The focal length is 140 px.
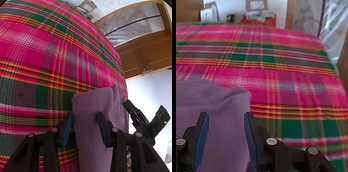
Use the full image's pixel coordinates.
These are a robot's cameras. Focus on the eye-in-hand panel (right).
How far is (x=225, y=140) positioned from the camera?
6.22 inches

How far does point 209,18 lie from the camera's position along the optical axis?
4.182 feet

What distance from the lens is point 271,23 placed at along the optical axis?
1165mm

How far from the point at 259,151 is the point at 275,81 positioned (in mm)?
224

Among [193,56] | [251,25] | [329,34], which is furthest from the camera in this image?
[329,34]

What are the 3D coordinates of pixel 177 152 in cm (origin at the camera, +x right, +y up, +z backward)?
(-4.4, -3.9, -5.9)

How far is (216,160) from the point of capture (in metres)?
0.138

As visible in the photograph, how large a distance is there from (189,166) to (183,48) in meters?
0.407

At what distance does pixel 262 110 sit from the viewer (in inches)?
9.16

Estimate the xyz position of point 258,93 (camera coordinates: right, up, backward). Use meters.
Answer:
(-0.006, -0.014, -0.262)

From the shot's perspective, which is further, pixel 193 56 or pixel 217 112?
pixel 193 56

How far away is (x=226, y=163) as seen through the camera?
5.41 inches

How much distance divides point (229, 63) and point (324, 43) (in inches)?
68.92

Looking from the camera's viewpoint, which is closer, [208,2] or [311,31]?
[208,2]

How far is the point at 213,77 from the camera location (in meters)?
0.281

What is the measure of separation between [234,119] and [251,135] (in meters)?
0.096

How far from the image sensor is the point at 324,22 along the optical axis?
150.3 centimetres
